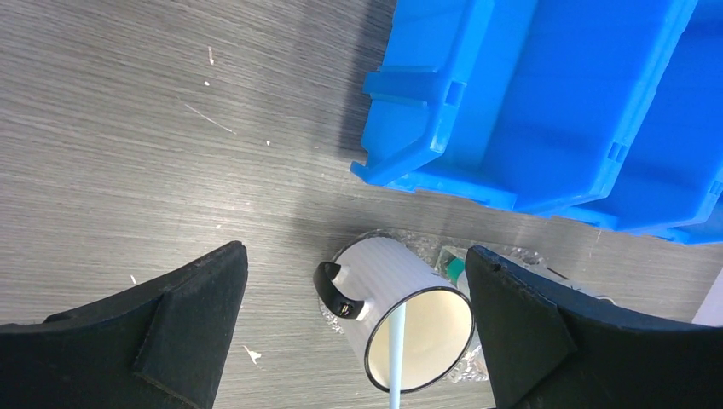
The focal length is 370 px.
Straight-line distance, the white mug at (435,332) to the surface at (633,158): 10.2 in.
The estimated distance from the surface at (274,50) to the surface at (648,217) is 14.3 in.
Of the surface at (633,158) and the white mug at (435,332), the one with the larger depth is the surface at (633,158).
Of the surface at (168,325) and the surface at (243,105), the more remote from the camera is the surface at (243,105).
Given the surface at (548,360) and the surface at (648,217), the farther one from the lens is the surface at (648,217).
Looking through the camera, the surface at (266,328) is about 12.6 in away.
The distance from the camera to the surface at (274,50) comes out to 9.8 in.
